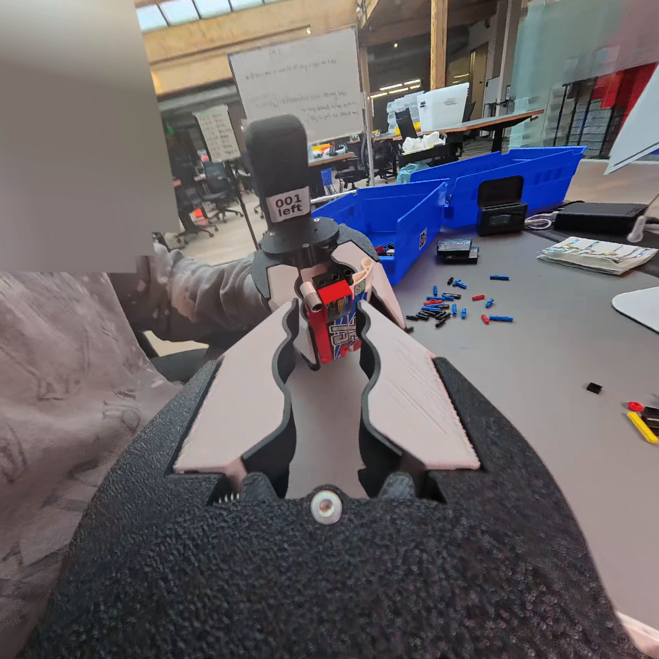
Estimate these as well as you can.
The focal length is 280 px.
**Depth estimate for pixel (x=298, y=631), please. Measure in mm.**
Looks like 38 millimeters.

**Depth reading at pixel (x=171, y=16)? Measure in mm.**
Roughly 4953 millimeters.

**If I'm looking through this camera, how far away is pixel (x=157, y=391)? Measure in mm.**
289 millimeters from the camera.

